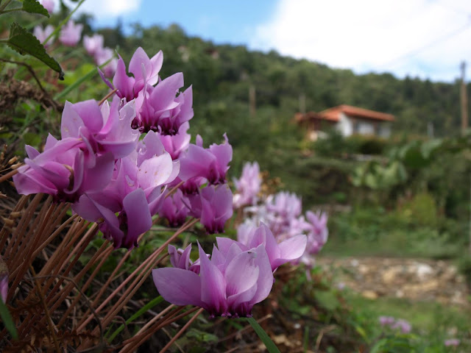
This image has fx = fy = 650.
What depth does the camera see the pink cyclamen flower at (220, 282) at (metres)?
0.221 m.
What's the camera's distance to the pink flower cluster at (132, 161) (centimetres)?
22.2 cm.
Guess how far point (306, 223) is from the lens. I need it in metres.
0.252 m.
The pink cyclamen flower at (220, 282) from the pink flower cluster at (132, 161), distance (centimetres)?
5.1 cm.
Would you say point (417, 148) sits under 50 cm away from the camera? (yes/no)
Yes.
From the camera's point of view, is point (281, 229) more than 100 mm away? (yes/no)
Yes.
